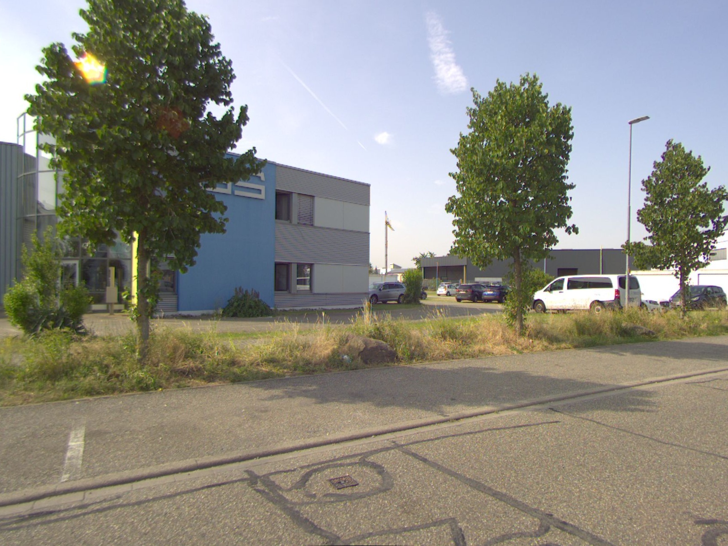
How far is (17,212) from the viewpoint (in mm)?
22282

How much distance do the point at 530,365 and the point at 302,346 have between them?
13.6 ft

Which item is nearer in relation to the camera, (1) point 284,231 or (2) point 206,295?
(2) point 206,295

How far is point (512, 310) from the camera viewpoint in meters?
10.7

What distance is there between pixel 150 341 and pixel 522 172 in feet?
27.6

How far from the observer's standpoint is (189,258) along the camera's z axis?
6.71 metres

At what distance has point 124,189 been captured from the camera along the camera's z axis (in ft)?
20.6

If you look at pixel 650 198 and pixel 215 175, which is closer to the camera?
pixel 215 175

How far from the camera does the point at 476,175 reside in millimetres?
11215

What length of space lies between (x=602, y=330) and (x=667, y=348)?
212 cm

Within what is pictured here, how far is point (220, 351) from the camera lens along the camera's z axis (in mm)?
7502

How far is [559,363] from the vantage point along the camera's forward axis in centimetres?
811

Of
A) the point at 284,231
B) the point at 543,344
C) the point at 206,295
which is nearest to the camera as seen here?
the point at 543,344

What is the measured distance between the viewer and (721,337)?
1217cm

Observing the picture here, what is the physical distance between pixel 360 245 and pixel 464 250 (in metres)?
15.0

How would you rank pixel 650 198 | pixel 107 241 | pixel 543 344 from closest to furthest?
pixel 107 241, pixel 543 344, pixel 650 198

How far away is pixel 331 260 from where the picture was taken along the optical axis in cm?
2387

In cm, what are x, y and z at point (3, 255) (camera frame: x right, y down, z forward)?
(-1758, -84, 2174)

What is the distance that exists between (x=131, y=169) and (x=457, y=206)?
650 centimetres

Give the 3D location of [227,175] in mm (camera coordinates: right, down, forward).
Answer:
(-2162, -1487, 7096)

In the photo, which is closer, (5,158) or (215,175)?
(215,175)

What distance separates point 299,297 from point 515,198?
1322 cm

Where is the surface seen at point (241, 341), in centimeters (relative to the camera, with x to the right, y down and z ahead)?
(-256, 138, 934)
